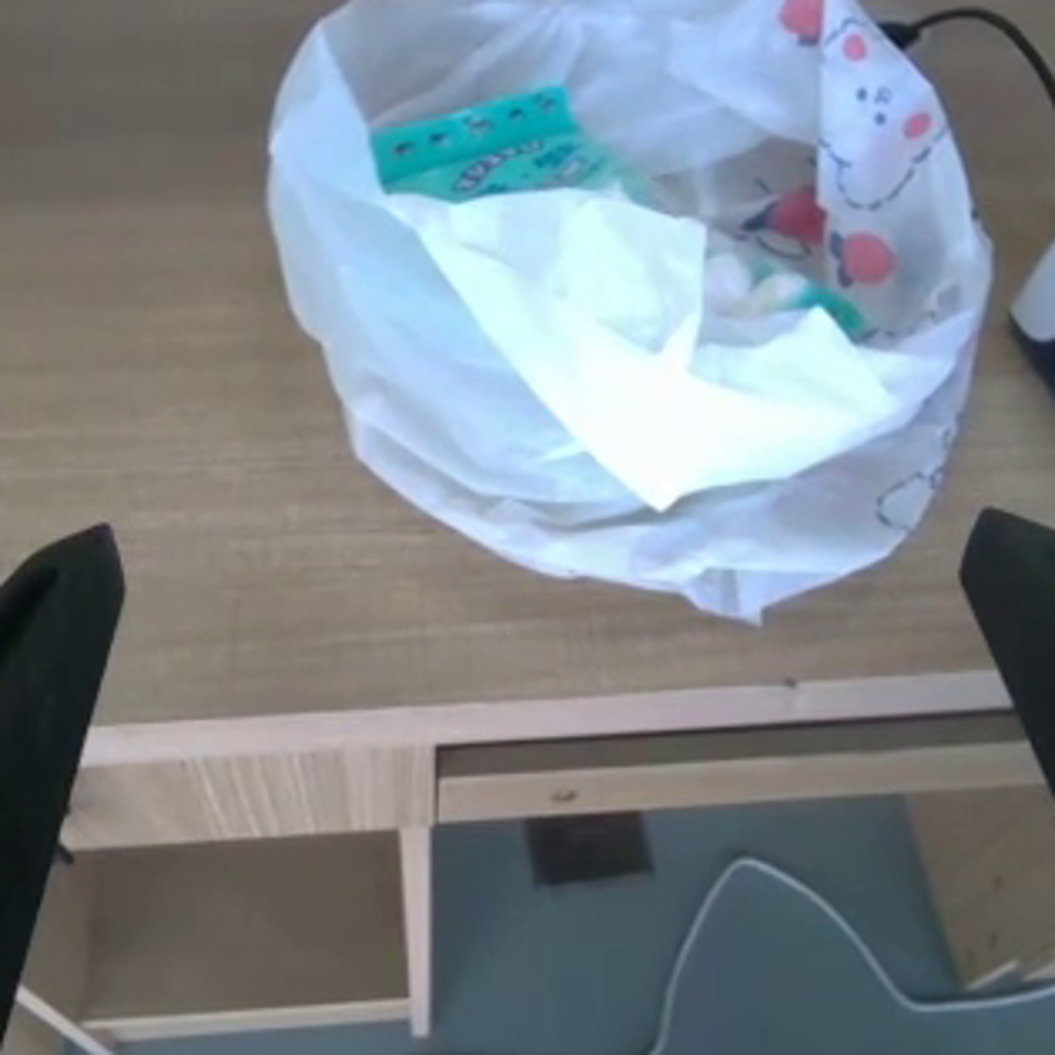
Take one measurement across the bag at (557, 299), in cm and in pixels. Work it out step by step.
True span ≈ 25.8 cm
Edges: (289, 299), (986, 299)
Span in the image = 986 − 289 = 697 px
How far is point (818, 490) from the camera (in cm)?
37.9
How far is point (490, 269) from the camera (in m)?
0.330
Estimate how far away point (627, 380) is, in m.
0.328
